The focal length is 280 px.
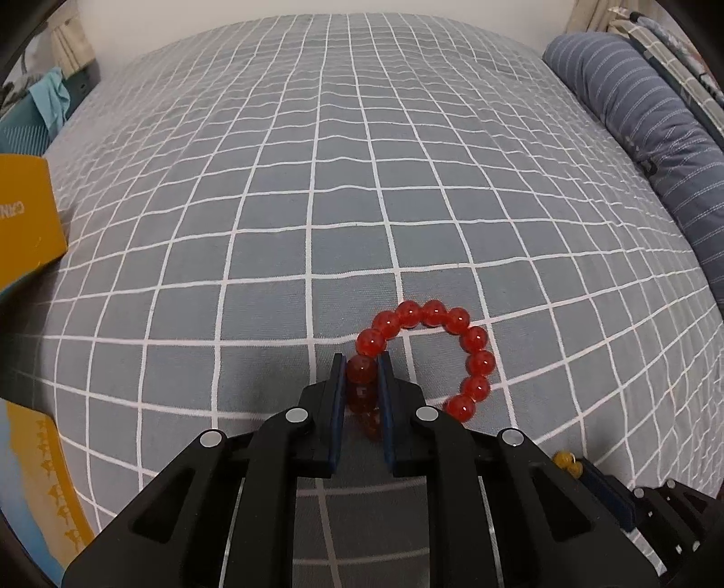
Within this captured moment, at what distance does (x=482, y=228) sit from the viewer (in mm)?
177

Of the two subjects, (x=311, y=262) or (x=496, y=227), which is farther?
(x=496, y=227)

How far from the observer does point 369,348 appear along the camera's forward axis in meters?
0.126

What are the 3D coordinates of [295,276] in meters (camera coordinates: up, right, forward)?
(0.011, -0.035, 0.150)

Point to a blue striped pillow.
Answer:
[656, 149]

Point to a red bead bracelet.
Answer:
[457,342]

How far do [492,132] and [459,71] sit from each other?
25.6 cm

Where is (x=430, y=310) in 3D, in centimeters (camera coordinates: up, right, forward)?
(-0.7, 3.6, 13.8)

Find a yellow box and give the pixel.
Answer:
(27, 226)

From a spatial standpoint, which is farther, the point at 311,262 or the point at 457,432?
the point at 311,262

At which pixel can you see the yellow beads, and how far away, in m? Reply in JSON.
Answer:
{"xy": [568, 462], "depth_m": 0.096}

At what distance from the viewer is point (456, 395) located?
0.123 metres

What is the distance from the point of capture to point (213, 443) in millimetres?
62

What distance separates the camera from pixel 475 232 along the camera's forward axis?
0.574ft

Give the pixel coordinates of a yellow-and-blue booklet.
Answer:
(41, 475)

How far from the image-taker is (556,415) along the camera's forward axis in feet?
0.378

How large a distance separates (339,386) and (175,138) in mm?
338

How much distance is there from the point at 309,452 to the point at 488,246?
0.532ft

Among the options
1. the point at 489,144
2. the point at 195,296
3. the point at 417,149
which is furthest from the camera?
the point at 489,144

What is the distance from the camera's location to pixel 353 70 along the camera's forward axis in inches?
12.72

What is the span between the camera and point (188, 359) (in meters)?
0.123

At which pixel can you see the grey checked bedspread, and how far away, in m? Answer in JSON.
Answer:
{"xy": [317, 204], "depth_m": 0.179}

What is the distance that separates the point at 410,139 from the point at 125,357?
28.6 centimetres
